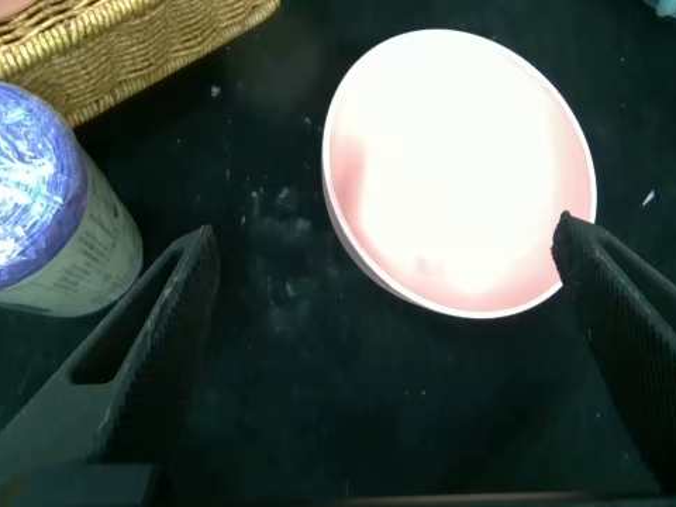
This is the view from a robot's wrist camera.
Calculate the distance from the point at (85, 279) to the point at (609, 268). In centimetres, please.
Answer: 16.9 cm
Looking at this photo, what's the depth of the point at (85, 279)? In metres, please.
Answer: 0.171 m.
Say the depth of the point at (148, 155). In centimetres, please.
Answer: It's about 25.5 cm away.
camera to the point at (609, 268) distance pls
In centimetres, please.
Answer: I'd say 9.4 cm.
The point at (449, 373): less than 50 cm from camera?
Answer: yes
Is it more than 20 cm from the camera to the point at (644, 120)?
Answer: yes
